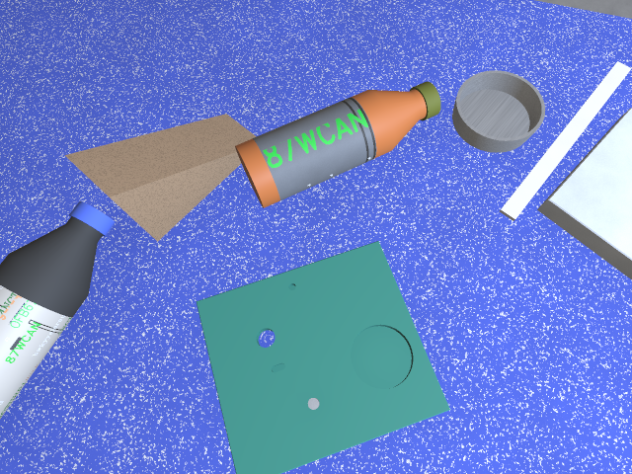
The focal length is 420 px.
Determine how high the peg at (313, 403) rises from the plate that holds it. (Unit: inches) 0.5
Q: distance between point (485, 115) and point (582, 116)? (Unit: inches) 3.4
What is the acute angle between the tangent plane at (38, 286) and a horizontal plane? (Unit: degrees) 35
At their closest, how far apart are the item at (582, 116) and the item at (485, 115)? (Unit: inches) 0.7
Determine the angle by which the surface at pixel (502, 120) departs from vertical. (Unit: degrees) 90
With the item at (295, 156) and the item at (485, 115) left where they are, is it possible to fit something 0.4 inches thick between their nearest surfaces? Yes.
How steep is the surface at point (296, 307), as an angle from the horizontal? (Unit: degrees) 0
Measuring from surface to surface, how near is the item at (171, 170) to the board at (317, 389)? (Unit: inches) 2.7
